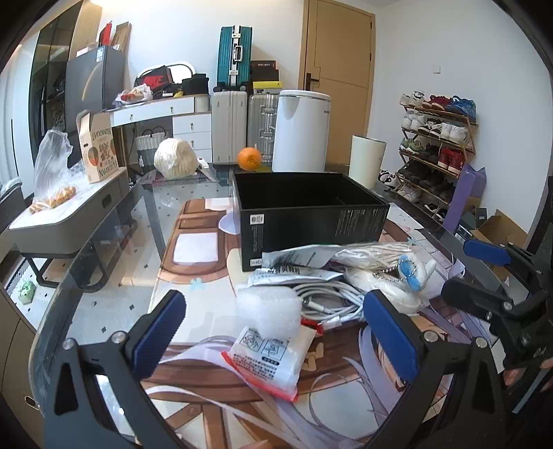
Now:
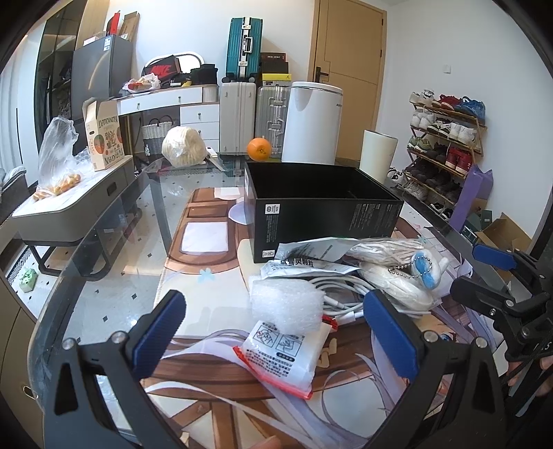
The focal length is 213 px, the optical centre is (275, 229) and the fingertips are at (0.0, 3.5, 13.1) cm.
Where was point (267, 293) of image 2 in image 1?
[250, 300]
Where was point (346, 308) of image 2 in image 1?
[332, 313]
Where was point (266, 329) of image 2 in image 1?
[252, 335]
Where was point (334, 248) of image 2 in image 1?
[318, 255]
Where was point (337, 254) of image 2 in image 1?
[322, 261]
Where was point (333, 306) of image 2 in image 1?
[319, 312]
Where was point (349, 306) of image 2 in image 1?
[335, 311]
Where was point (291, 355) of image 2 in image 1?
[276, 359]
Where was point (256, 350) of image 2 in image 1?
[243, 355]
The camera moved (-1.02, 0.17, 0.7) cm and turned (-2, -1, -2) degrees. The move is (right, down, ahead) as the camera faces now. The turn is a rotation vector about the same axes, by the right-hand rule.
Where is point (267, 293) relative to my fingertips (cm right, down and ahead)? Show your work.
In image 1: (250, 300)
Lens distortion: too large to triangulate
Depth ~ 11.8 cm
Right of the camera ~ -0.4 cm
Down from the camera ~ 3.7 cm
Offset = (right, down, depth) - fingertips = (-0.4, 3.7, 11.8) - (0.0, 3.5, 13.1) = (-0.4, 0.2, -1.3) cm
Is that point where the fingertips would close? yes
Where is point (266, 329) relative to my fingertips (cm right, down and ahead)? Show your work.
In image 1: (252, 335)
Lens distortion: too large to triangulate
Depth ~ 13.3 cm
Right of the camera ~ -0.6 cm
Down from the camera ~ 6.8 cm
Offset = (right, down, depth) - fingertips = (-0.6, 6.8, 13.3) - (0.0, 3.5, 13.1) = (-0.6, 3.3, 0.2) cm
Is that point where the fingertips would close? no
